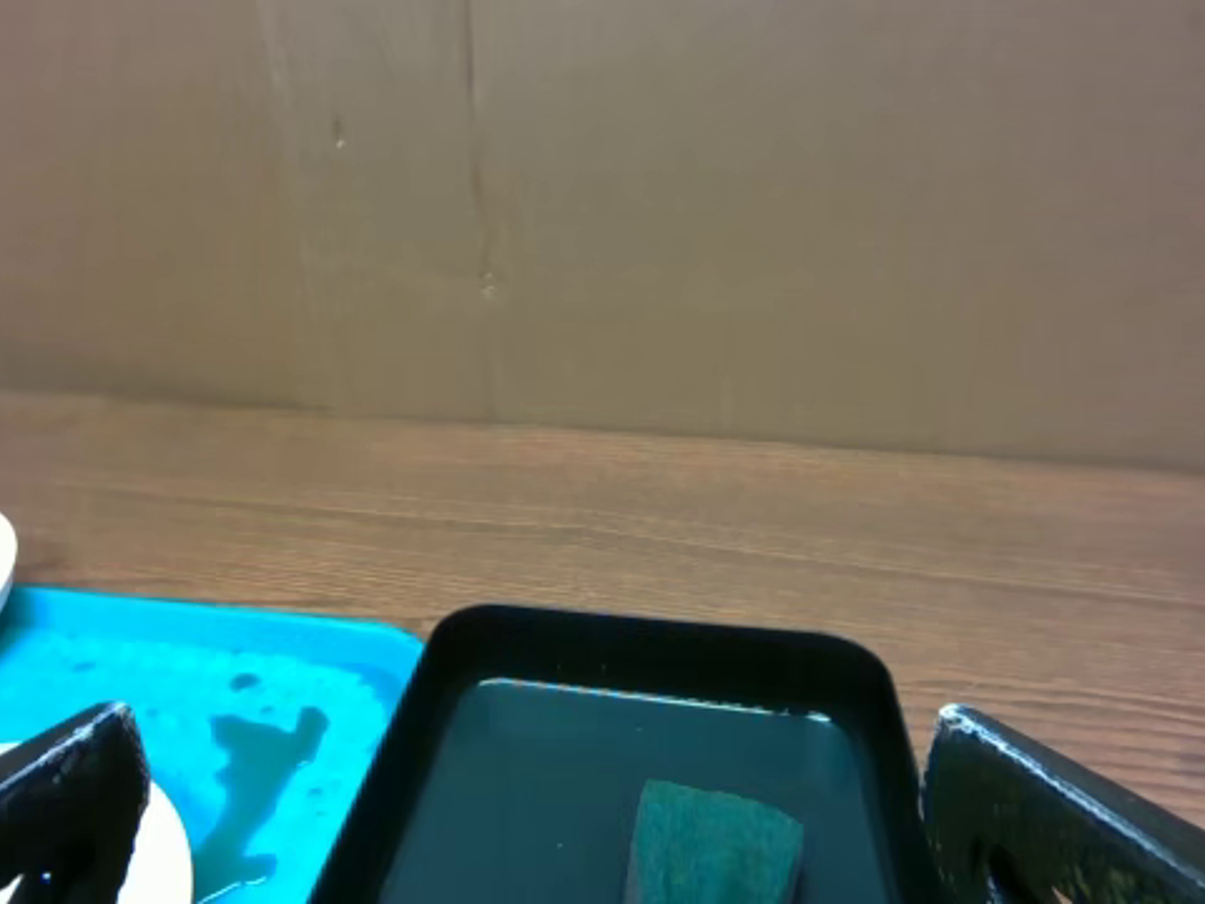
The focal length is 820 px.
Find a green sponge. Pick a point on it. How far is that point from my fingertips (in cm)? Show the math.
Where the fingertips would meet: pixel (528, 748), depth ~ 9.5 cm
Green sponge: pixel (719, 850), depth ~ 26.2 cm
Forward = object depth - fingertip depth = 26.2 - 9.5 = 16.7 cm
Right of the fingertips ~ 6.1 cm
Down from the fingertips ~ 9.5 cm
Total distance = sqrt(forward**2 + right**2 + down**2) = sqrt(16.7**2 + 6.1**2 + 9.5**2) = 20.2 cm
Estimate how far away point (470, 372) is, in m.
0.648
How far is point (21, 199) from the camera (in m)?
0.683
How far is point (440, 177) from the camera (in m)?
0.579
